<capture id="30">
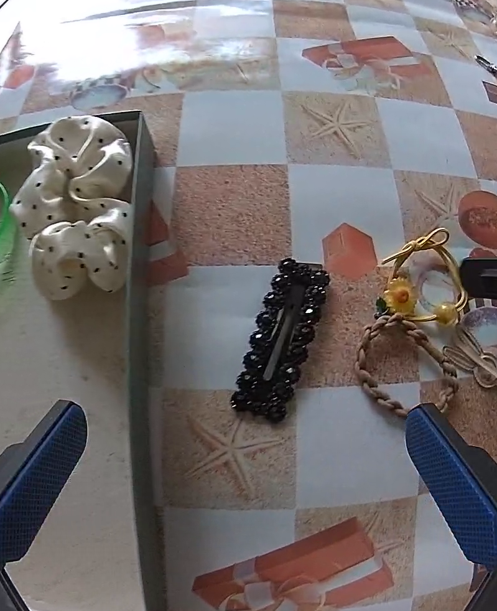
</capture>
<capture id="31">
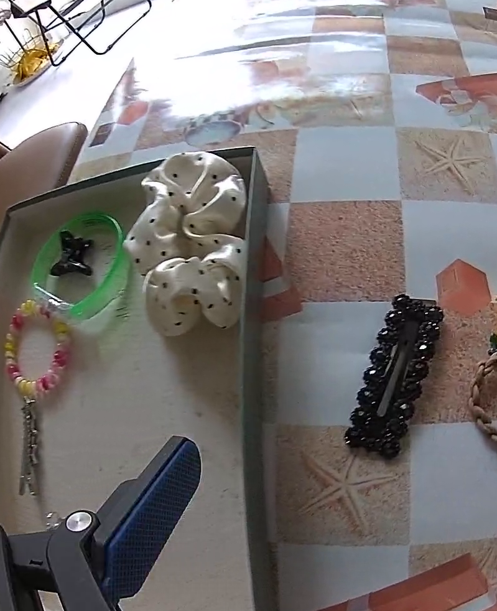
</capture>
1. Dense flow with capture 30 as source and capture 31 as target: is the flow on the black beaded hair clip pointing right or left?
right
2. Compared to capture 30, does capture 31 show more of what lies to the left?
yes
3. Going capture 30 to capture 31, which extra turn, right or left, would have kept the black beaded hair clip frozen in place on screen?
right
